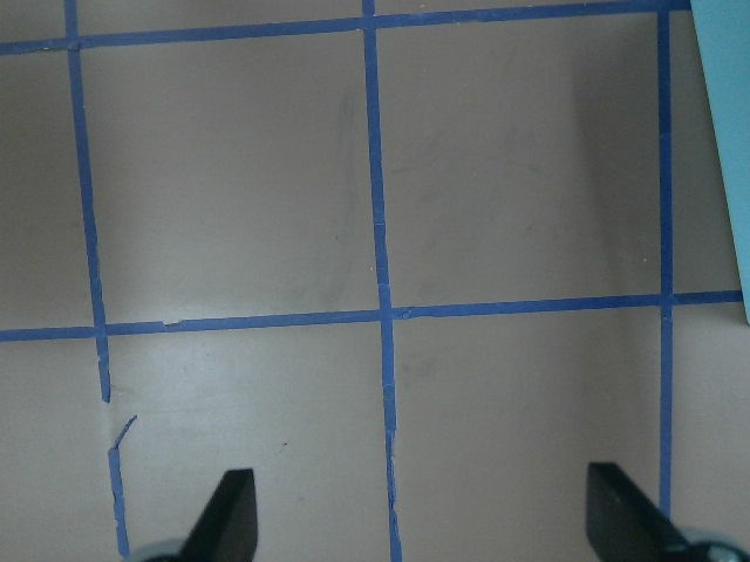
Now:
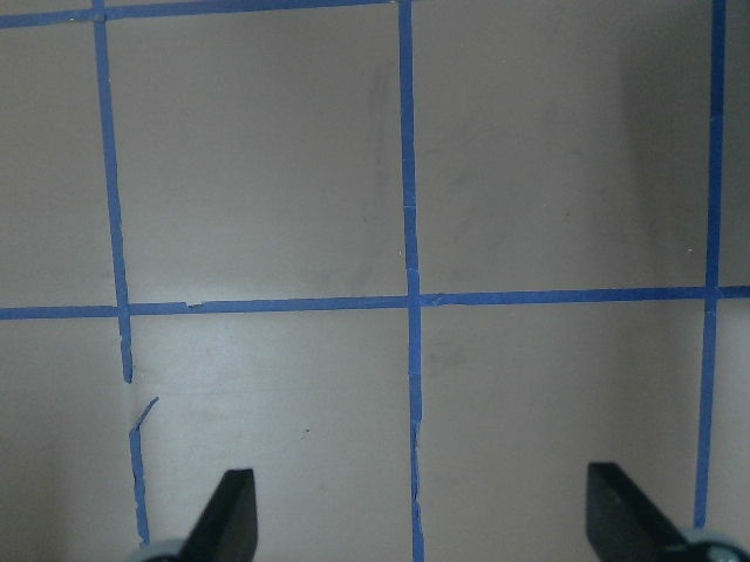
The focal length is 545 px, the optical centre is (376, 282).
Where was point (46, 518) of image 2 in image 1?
[25, 540]
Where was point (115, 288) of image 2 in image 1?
[92, 309]
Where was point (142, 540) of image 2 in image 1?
[123, 557]
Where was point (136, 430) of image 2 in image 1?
[115, 448]
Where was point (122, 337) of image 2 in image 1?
[100, 357]
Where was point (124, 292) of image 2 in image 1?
[101, 312]
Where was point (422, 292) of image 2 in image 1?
[393, 305]
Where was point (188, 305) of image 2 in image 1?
[164, 324]
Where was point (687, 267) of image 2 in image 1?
[643, 276]
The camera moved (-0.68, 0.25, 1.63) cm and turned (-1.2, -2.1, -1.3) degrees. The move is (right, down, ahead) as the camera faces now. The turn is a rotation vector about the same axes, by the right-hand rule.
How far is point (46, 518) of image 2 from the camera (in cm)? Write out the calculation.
Match in image 1: (25, 540)
Lens distortion: small
Corrected for the turn = (25, 540) rotated by (1.2, 2.1, 1.3) degrees = (50, 513)
Parallax in y = 513 − 518 = -5 px, too small to triangulate
Estimated depth ≈ 49.4 cm
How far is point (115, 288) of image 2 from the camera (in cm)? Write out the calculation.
Match in image 1: (92, 309)
Lens distortion: small
Corrected for the turn = (92, 309) rotated by (1.2, 2.1, 1.3) degrees = (117, 291)
Parallax in y = 291 − 288 = 3 px, too small to triangulate
Estimated depth ≈ 46.2 cm
